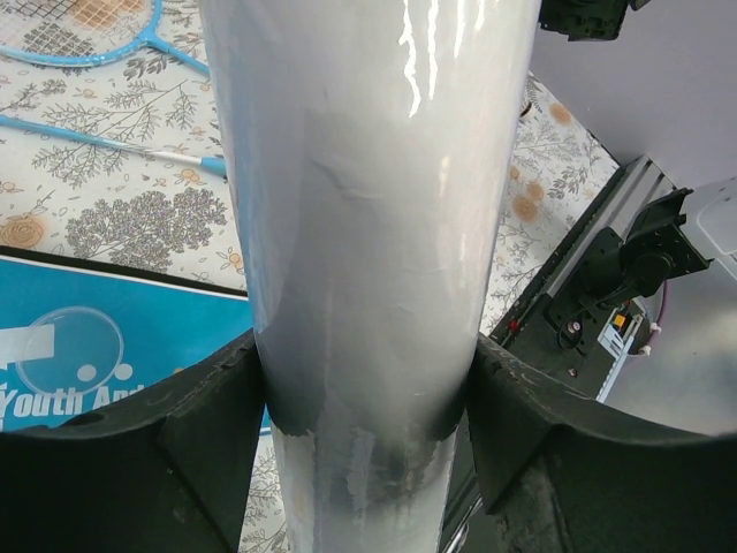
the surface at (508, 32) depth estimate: 7.1 centimeters
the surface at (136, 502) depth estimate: 6.4 centimeters
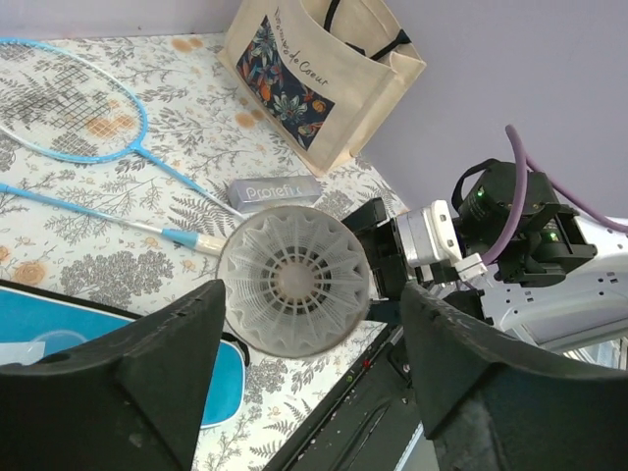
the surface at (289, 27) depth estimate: 61.2 centimeters
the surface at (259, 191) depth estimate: 62.3 centimeters
